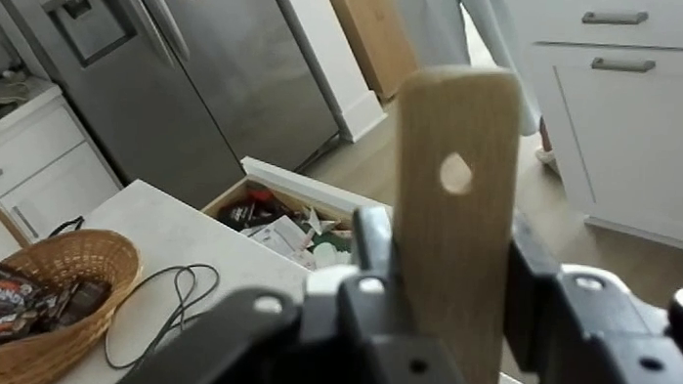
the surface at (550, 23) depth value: 1.73 m.
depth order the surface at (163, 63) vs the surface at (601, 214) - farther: The surface at (163, 63).
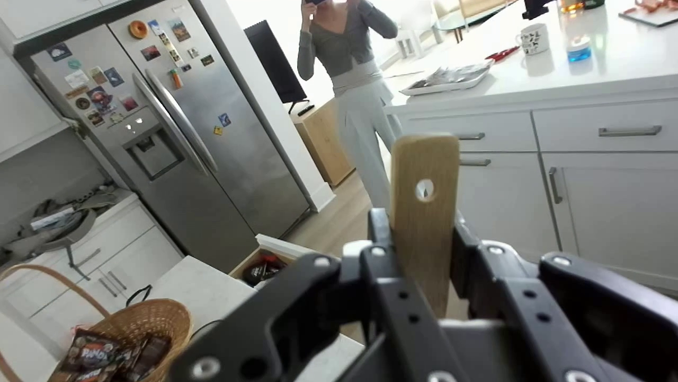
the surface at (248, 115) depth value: 2.60 m.
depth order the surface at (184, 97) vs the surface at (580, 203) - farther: The surface at (184, 97).
